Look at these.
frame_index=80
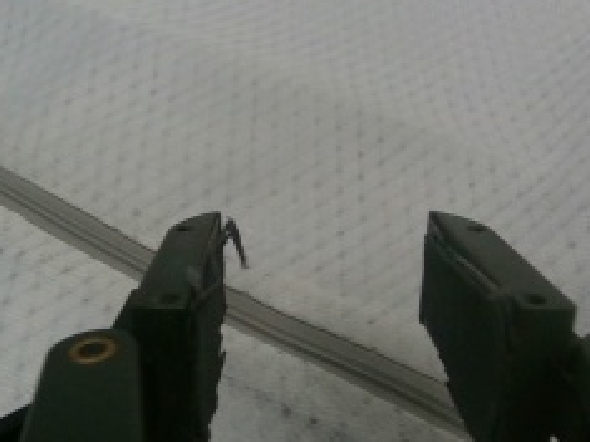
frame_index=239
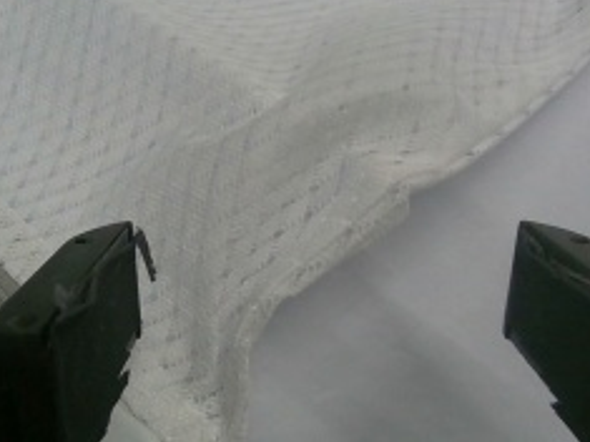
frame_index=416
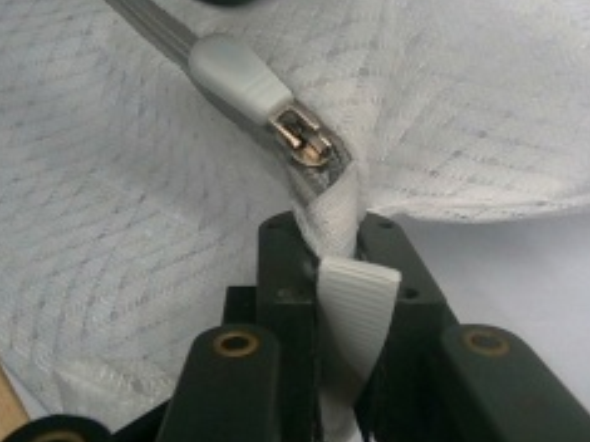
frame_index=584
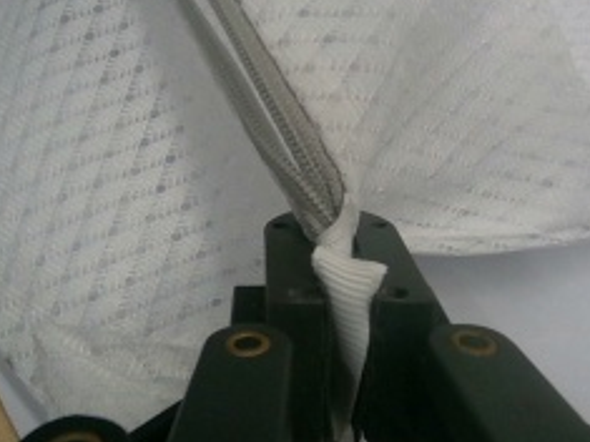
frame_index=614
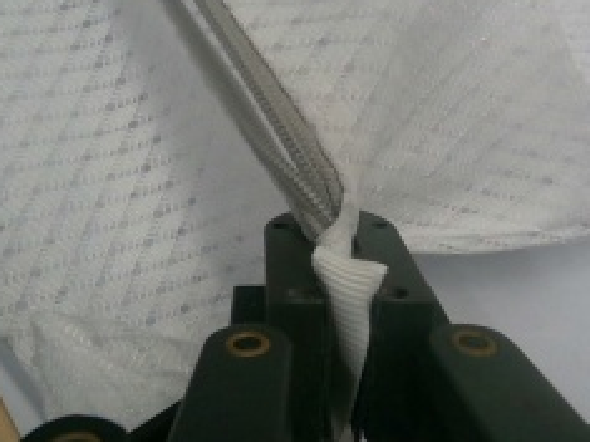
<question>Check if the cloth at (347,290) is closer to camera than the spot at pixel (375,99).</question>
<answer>Yep.</answer>
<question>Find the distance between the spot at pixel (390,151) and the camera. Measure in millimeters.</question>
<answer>145 millimeters.</answer>
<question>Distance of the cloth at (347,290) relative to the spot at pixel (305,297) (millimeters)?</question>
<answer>6 millimeters.</answer>
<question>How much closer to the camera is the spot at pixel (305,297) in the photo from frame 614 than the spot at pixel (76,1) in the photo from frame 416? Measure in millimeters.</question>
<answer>86 millimeters.</answer>
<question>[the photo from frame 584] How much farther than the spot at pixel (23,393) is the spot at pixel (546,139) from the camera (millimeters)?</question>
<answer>26 millimeters.</answer>
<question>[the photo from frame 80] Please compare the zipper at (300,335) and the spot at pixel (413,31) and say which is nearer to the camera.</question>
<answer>The zipper at (300,335).</answer>
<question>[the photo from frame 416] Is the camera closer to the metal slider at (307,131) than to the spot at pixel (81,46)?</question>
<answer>Yep.</answer>
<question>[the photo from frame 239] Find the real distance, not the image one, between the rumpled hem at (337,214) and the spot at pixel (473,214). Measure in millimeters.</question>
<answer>45 millimeters.</answer>
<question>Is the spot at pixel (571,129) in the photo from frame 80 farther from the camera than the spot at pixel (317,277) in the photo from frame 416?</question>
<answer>Yep.</answer>
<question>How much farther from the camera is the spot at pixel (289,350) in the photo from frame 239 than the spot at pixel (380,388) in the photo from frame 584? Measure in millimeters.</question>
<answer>62 millimeters.</answer>
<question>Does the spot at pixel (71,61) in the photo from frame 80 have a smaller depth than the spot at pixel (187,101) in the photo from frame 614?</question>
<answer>Nope.</answer>
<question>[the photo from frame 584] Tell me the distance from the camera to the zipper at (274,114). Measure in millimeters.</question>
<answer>94 millimeters.</answer>
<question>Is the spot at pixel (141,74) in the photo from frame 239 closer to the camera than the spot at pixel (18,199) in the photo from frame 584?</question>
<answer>Nope.</answer>
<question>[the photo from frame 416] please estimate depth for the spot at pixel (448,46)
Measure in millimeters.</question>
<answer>160 millimeters.</answer>
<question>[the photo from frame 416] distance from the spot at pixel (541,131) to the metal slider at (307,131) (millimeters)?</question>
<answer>83 millimeters.</answer>
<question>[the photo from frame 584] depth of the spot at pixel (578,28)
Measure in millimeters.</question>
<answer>188 millimeters.</answer>
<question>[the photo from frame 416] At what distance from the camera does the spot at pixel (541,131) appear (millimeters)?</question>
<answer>146 millimeters.</answer>
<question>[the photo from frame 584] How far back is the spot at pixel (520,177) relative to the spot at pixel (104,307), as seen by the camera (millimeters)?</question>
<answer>32 millimeters.</answer>
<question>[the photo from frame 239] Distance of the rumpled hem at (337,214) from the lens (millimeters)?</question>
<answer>136 millimeters.</answer>
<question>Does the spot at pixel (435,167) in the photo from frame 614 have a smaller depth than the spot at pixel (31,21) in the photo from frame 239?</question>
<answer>Yep.</answer>
